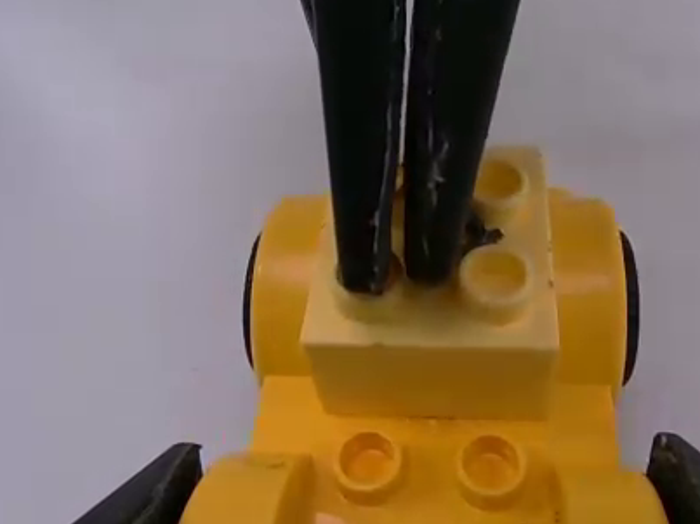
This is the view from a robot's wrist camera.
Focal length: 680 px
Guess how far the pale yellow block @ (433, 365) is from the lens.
Around 86 mm.
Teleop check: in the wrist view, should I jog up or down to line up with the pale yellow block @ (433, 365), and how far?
Up: 20 mm.
